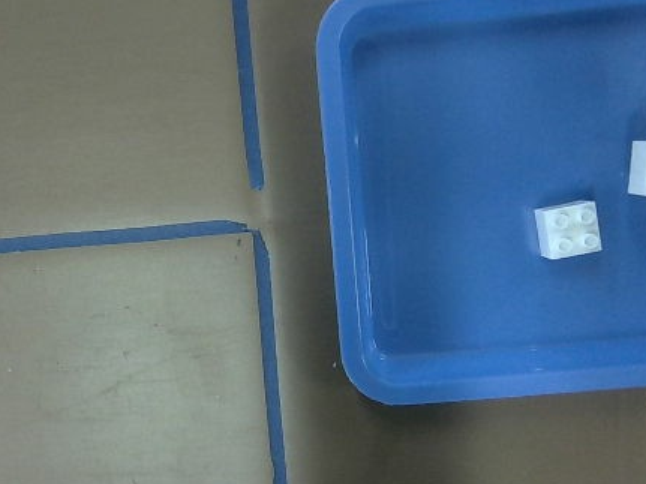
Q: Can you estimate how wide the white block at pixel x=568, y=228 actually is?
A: 0.036m
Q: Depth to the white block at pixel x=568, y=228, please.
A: 0.445m
